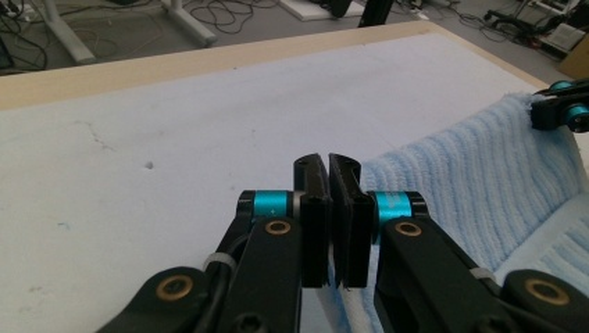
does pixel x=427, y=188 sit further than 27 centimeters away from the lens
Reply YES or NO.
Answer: NO.
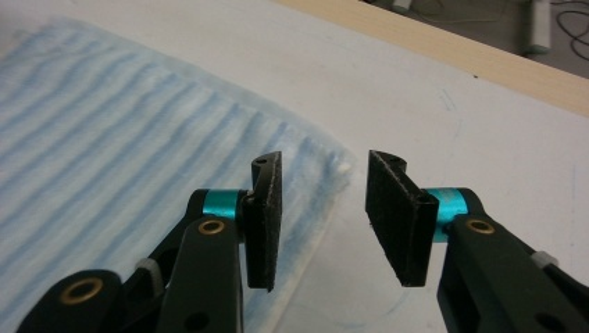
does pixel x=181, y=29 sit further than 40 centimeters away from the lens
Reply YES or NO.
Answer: NO.
